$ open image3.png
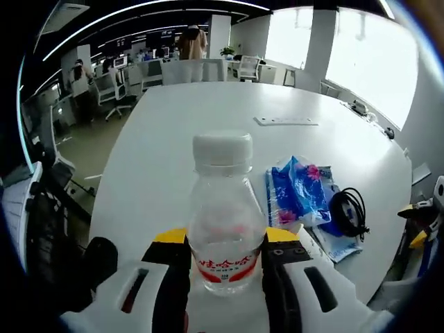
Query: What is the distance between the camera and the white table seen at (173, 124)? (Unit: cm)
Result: 39.8 cm.
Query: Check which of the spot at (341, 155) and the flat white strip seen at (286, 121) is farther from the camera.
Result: The flat white strip seen at (286, 121).
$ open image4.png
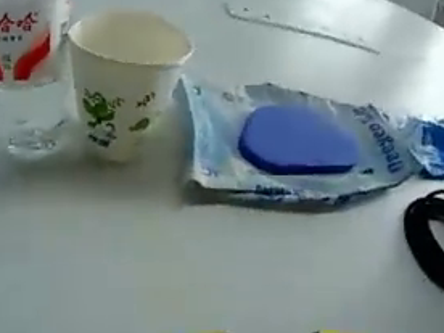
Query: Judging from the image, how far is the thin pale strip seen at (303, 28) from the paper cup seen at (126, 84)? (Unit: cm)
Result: 40.4 cm.
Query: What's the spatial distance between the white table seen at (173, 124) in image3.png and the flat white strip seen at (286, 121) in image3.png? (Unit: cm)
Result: 38.0 cm.
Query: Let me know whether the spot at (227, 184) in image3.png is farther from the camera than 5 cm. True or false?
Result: True.
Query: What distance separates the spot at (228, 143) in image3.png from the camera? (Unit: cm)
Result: 6.4 cm.
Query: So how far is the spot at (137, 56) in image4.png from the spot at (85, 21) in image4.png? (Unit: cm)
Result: 4.2 cm.
